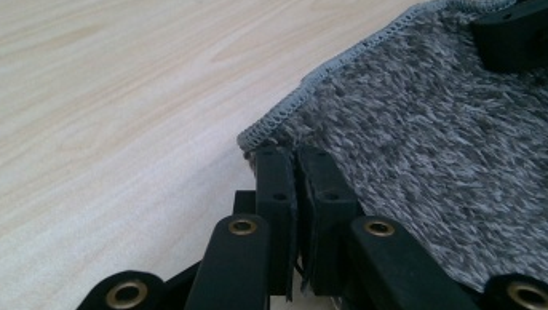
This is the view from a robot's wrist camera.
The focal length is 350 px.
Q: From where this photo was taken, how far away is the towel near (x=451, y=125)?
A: around 123 mm
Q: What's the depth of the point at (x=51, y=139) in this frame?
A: around 153 mm
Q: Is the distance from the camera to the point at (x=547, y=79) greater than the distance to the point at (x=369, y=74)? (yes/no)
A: yes
